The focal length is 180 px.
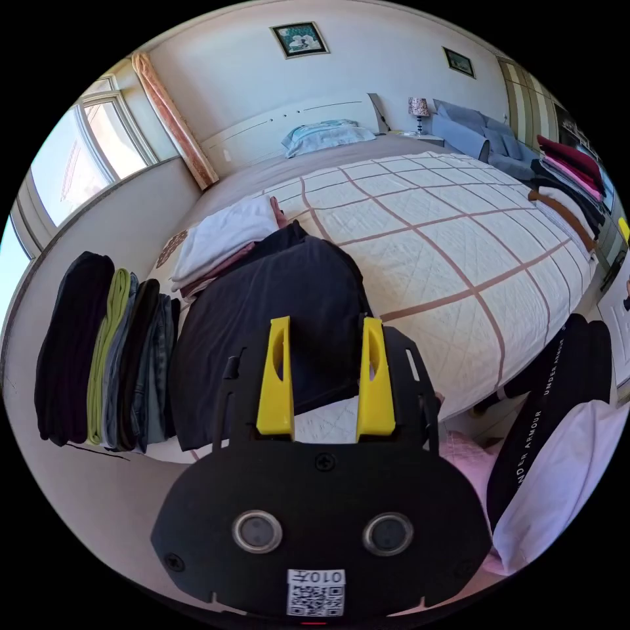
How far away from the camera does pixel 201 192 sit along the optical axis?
4.213 feet

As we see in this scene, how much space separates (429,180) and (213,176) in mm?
1768

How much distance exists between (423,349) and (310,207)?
1.630 ft

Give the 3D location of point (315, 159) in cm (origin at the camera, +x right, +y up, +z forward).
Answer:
(-1.7, 101.6, 89.8)

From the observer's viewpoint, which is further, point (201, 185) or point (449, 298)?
point (201, 185)

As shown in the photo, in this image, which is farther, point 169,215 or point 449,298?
point 169,215

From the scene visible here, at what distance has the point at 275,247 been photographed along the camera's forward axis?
322 mm

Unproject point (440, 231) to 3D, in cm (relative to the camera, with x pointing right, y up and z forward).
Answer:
(26.5, 19.5, 32.4)

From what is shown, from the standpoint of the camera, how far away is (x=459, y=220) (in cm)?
32.9

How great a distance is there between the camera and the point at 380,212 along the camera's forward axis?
406 millimetres

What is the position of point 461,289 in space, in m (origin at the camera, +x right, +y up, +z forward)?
(0.236, 0.053, 0.250)

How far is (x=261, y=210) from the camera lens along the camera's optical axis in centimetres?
35.0

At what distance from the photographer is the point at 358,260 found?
0.330 m

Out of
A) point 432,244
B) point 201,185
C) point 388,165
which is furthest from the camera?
point 201,185

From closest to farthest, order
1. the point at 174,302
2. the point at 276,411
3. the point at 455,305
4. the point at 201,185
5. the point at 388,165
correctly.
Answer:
1. the point at 276,411
2. the point at 455,305
3. the point at 174,302
4. the point at 388,165
5. the point at 201,185

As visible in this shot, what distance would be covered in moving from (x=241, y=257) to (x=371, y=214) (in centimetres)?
32.6

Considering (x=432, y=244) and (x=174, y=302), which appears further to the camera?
(x=174, y=302)

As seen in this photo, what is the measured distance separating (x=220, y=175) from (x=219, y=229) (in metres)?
1.835

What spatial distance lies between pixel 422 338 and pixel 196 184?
2.087m

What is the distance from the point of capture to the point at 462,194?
0.390m

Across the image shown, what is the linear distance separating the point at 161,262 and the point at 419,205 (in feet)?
3.408

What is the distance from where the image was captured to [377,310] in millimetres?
267

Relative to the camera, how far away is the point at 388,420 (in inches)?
2.46
